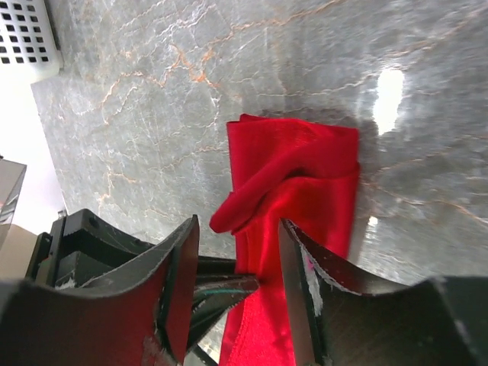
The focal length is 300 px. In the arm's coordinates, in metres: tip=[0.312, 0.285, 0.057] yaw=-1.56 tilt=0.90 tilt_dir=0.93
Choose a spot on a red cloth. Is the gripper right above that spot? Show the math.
Red cloth: at (295, 167)
Going straight down, the gripper lands at: (277, 205)
Error right in the image: about 0.013 m
Error up in the image: about 0.026 m
Image right, in the arm's axes = (cos(yaw), sin(yaw)) = (cos(-1.56), sin(-1.56)) = (0.011, -1.000)
Image up, in the arm's axes = (-sin(yaw), cos(yaw)) = (1.000, 0.011)
Move = error right * image right + error up * image up = 0.013 * (0.011, -1.000) + 0.026 * (1.000, 0.011) = (0.026, -0.013) m
Target = tip + move = (0.312, 0.285) + (0.026, -0.013) = (0.338, 0.272) m
Length of the move = sqrt(0.026^2 + (-0.013)^2) = 0.029 m
Lined up (within 0.02 m)? 0.029 >= 0.02, so no
